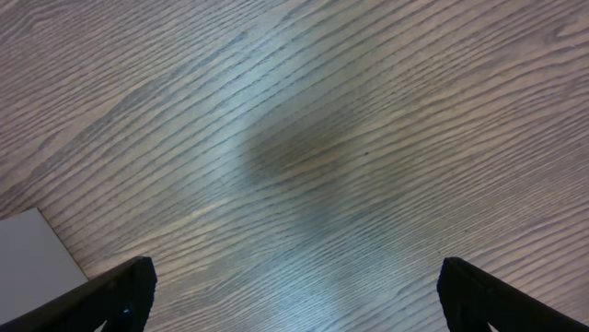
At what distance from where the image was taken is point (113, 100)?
25.8cm

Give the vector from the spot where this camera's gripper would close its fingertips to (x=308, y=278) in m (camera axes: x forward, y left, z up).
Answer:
(0.201, -0.017, -0.077)

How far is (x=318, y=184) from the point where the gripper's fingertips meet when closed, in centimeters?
18.5

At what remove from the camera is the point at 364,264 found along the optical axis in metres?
0.294

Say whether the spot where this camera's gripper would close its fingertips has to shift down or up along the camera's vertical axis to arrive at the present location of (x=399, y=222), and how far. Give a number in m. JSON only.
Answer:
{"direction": "down", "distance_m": 0.021}

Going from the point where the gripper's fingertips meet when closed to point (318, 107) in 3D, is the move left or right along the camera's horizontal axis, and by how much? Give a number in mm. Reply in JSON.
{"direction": "right", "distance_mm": 24}

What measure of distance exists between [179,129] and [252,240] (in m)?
0.123

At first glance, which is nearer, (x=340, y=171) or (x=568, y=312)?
(x=340, y=171)

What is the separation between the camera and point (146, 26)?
0.247m

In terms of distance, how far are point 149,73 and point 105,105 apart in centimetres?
4.9

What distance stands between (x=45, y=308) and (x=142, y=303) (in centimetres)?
3.0

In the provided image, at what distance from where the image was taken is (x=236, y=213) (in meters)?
0.280

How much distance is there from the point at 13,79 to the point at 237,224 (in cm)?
22.8

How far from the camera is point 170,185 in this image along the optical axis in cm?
27.3

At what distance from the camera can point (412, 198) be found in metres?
0.283

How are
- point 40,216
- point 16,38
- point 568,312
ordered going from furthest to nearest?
point 568,312, point 40,216, point 16,38

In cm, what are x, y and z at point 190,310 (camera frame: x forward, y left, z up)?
(29.8, 10.2, -14.6)

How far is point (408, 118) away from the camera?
0.880 feet

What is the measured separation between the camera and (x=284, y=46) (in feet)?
0.832

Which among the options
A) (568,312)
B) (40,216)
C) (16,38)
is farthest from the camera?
(568,312)

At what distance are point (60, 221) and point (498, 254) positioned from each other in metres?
0.427

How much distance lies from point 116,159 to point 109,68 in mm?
78

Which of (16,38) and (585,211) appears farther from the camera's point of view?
(585,211)

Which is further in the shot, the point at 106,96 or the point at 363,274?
the point at 363,274

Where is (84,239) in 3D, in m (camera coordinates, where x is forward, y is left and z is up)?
(0.281, 0.197, -0.071)

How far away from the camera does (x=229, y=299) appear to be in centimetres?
29.7

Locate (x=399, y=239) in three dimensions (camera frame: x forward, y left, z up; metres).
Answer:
(0.290, -0.105, -0.073)
